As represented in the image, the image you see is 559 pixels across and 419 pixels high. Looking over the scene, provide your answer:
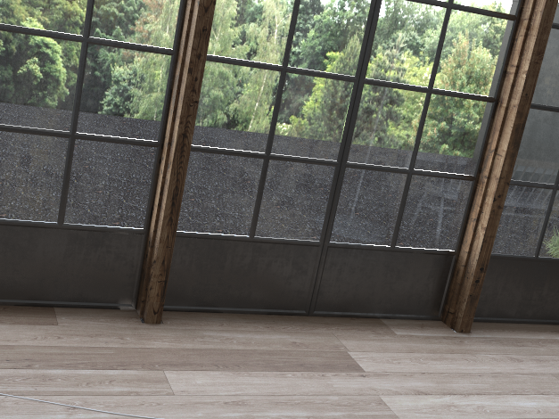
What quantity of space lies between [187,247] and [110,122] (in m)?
0.74

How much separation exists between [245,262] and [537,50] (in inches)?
71.8

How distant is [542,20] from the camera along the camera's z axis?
4.02 metres

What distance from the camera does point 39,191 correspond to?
350 cm

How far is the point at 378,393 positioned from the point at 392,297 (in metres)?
0.94

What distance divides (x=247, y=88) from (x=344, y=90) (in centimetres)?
51

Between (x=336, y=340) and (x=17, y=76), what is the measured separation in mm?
1998

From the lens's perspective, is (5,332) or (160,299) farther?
(160,299)

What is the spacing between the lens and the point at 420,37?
13.0 feet

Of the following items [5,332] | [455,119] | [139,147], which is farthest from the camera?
[455,119]

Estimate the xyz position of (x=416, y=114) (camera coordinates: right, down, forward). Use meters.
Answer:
(0.70, -0.49, 4.10)

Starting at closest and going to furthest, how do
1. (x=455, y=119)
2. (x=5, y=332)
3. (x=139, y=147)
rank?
(x=5, y=332) → (x=139, y=147) → (x=455, y=119)

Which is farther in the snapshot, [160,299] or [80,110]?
[160,299]

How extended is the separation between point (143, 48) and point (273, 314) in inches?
61.0

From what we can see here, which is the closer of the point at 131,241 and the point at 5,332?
the point at 5,332

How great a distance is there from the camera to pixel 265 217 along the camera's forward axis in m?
3.96

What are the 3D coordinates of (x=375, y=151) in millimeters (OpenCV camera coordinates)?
(490, -296, 4077)

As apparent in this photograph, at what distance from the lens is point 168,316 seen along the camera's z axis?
152 inches

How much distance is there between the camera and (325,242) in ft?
13.6

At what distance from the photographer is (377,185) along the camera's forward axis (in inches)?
163

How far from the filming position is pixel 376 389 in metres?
3.58

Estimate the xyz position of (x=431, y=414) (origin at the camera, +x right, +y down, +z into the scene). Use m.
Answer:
(0.65, 0.87, 3.46)

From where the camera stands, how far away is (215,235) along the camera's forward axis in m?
3.89
